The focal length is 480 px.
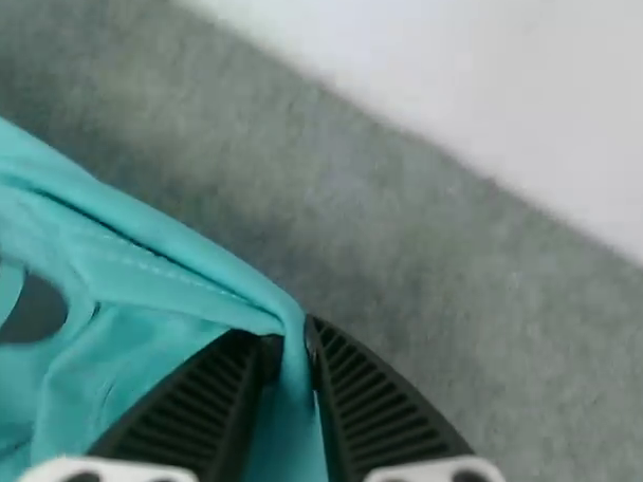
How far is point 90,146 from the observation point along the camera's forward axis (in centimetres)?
26.2

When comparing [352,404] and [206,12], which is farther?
[206,12]

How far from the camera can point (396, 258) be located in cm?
30.9

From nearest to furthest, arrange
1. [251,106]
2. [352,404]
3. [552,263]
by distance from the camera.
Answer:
[352,404]
[251,106]
[552,263]

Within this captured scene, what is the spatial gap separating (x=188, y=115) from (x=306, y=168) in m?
0.077

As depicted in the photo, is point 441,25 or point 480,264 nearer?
point 441,25

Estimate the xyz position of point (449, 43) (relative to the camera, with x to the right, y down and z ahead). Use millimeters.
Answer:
(74, -113, 272)

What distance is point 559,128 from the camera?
0.299 m

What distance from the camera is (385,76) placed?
311mm

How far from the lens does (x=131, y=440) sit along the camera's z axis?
8.1 centimetres

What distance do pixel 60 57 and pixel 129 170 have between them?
7.6cm

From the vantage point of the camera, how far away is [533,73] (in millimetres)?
270

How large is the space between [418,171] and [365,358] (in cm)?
24.5

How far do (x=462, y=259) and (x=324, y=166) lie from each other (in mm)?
115

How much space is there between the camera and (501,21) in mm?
250

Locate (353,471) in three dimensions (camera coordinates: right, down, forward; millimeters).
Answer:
(5, 39, 81)

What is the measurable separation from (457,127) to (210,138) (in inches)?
6.61

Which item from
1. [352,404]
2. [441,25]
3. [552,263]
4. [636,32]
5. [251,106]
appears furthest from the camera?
[552,263]

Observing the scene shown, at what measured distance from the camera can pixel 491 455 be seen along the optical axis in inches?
11.51

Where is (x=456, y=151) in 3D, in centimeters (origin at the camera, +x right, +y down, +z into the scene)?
(9.9, -6.6, 35.0)

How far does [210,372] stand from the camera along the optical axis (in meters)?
0.102

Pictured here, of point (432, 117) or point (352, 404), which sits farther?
point (432, 117)

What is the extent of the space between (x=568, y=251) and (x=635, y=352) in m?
0.090
